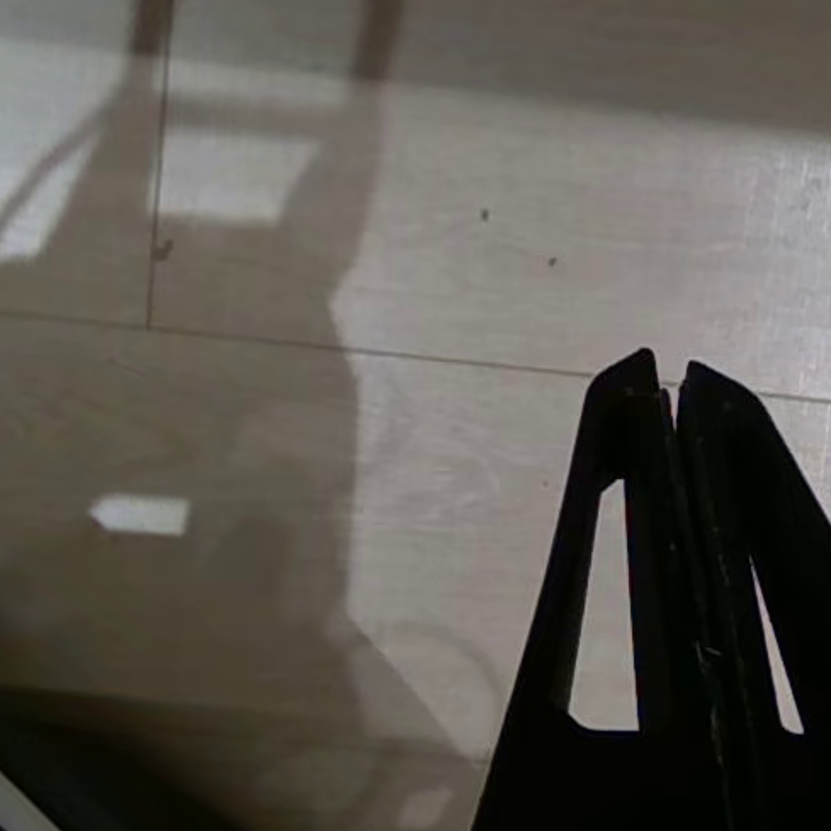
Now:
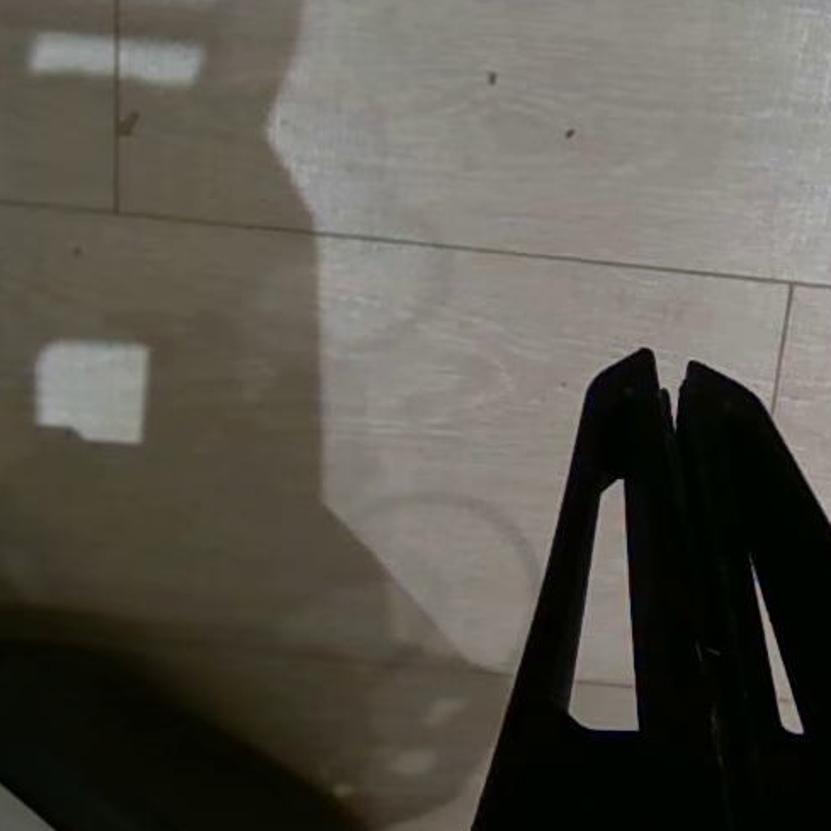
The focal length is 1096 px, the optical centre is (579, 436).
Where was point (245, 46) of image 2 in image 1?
[269, 186]
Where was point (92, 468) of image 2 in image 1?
[110, 558]
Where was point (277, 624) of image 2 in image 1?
[274, 713]
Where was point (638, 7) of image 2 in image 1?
[611, 156]
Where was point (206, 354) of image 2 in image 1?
[221, 455]
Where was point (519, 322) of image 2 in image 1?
[505, 427]
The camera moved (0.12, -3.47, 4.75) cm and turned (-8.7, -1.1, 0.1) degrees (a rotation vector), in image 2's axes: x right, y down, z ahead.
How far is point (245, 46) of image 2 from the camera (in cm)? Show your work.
In image 1: (269, 186)
Lens distortion: small
Corrected for the turn = (269, 186) rotated by (8.7, 1.1, -0.1) degrees = (277, 6)
Disparity in y = 6 - 46 = -40 px
Pixels from centre = 6 - 436 = -430 px
Depth = (focal length · move down - pixels from centre · move ahead) / disparity = (1096 · (-3.47) - (-430) · 4.75) / (-40) = (-3803.12 - (-2042.5)) / (-40) = -1760.62 / (-40) = 44.0 cm
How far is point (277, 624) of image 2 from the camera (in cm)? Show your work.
In image 1: (274, 713)
Lens distortion: small
Corrected for the turn = (274, 713) rotated by (8.7, 1.1, -0.1) degrees = (305, 541)
Disparity in y = 541 - 624 = -83 px
Pixels from centre = 541 - 436 = 105 px
Depth = (focal length · move down - pixels from centre · move ahead) / disparity = (1096 · (-3.47) - 105 · 4.75) / (-83) = (-3803.12 - 498.75) / (-83) = -4301.87 / (-83) = 51.8 cm
